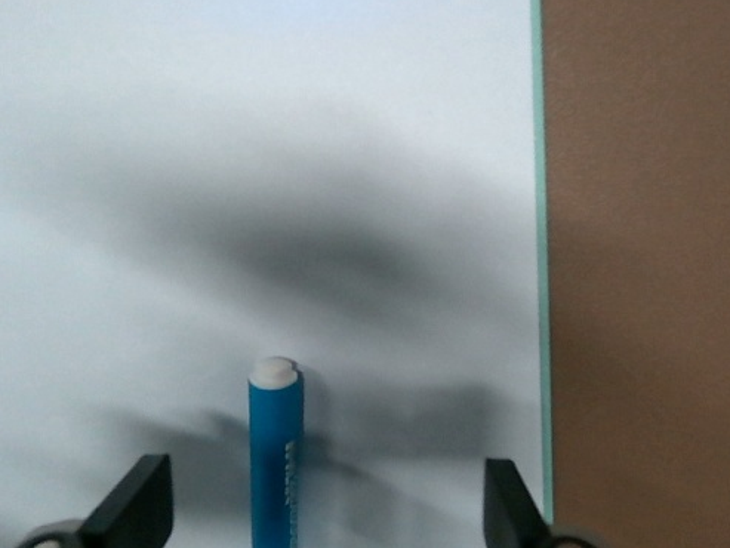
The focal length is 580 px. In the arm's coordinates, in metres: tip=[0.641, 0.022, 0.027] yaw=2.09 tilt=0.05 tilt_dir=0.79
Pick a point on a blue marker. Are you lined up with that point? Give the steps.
Blue marker: pixel (276, 384)
Where the gripper would land: (336, 430)
Offset right in the image ≈ -0.018 m
Offset up in the image ≈ 0.021 m
Image right, in the arm's axes = (cos(yaw), sin(yaw)) = (cos(2.09), sin(2.09)) = (-0.496, 0.868)
Image up, in the arm's axes = (-sin(yaw), cos(yaw)) = (-0.868, -0.496)
Move = offset right · image right + offset up · image up = -0.018 · (-0.496, 0.868) + 0.021 · (-0.868, -0.496) = (-0.009, -0.026) m
New position = tip + move = (0.641, 0.022) + (-0.009, -0.026) = (0.632, -0.004) m
Length of the move = √((-0.009)² + (-0.026)²) = 0.028 m
Lined up (within 0.02 m)? 0.028 ≥ 0.02, so no
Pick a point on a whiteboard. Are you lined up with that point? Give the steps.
Whiteboard: pixel (205, 142)
Where the gripper would land: (336, 430)
Offset right in the image ≈ -0.039 m
Offset up in the image ≈ 0.096 m
Image right, in the arm's axes = (cos(yaw), sin(yaw)) = (cos(2.09), sin(2.09)) = (-0.496, 0.868)
Image up, in the arm's axes = (-sin(yaw), cos(yaw)) = (-0.868, -0.496)
Move = offset right · image right + offset up · image up = -0.039 · (-0.496, 0.868) + 0.096 · (-0.868, -0.496) = (-0.064, -0.081) m
New position = tip + move = (0.641, 0.022) + (-0.064, -0.081) = (0.577, -0.059) m
Length of the move = √((-0.064)² + (-0.081)²) = 0.103 m
Lined up (within 0.02 m)? 0.103 ≥ 0.02, so no
